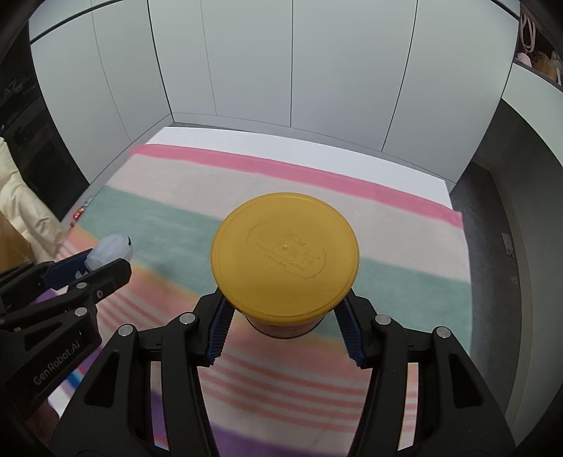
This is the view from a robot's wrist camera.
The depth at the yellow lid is 79 millimeters.
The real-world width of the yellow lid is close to 56 millimeters.
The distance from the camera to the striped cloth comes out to 132 millimeters.
